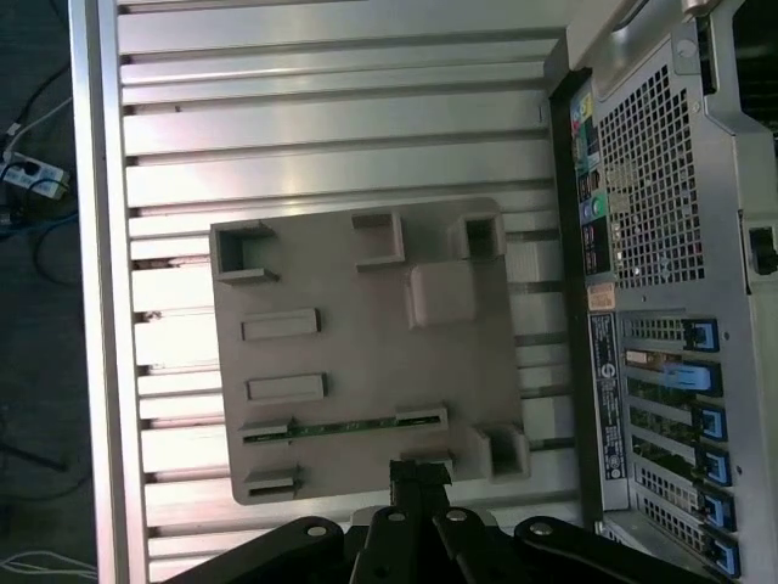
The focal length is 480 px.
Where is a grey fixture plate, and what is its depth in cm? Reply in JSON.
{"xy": [347, 323], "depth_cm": 35.3}
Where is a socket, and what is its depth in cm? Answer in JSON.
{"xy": [17, 177], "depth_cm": 115.2}
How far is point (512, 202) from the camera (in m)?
0.368
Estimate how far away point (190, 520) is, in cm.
35.4
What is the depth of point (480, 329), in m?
0.357
